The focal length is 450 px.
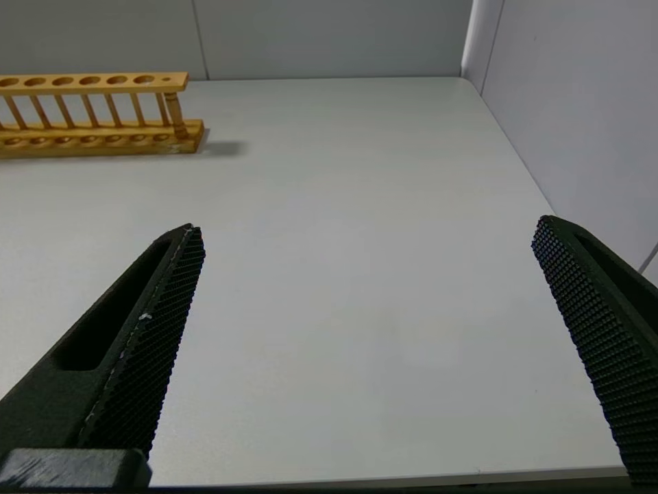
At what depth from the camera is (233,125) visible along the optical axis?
0.615m

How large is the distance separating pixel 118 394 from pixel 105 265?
0.340 m

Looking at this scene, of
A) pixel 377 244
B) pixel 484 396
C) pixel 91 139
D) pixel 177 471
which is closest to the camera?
pixel 177 471

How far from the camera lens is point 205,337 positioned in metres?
0.313

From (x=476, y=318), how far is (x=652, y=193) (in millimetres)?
168

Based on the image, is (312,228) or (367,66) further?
(367,66)

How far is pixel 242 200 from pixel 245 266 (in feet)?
0.366

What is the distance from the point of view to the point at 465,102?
691mm

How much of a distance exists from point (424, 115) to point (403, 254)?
32.0 centimetres

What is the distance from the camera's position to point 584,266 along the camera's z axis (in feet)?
0.321

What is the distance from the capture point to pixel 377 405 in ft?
0.912

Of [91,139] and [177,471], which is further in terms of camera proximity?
[91,139]

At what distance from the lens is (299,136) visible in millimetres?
595

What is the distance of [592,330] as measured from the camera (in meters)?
0.093

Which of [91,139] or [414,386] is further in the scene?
[91,139]

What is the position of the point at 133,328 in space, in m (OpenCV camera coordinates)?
(-0.035, 0.014, 0.079)

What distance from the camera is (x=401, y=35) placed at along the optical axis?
0.713 meters

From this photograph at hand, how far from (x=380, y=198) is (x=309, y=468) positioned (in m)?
0.310

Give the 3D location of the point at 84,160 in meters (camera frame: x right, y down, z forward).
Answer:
(-0.287, -0.101, 0.526)

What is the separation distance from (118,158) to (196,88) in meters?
0.240

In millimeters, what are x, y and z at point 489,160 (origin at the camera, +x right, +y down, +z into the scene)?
(199, -107, 554)

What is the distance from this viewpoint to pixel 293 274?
0.382 meters

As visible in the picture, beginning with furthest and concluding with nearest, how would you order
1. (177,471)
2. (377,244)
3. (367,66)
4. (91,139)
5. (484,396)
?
1. (367,66)
2. (91,139)
3. (377,244)
4. (484,396)
5. (177,471)
